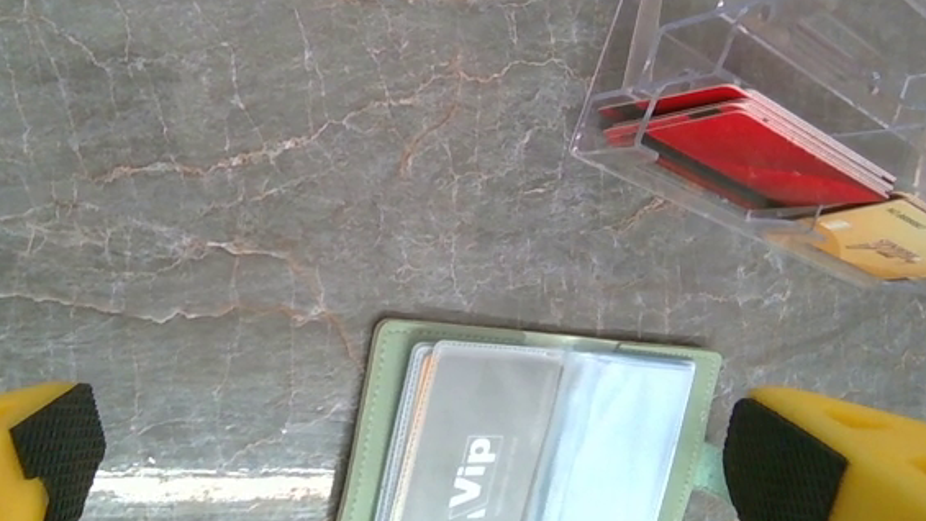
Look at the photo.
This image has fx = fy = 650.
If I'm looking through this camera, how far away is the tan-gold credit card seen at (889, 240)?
about 0.259 m
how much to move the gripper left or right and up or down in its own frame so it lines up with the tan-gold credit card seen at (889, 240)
right by 0.193 m / down by 0.064 m
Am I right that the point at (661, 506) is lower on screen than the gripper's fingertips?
yes
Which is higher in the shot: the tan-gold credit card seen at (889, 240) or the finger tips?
the tan-gold credit card seen at (889, 240)
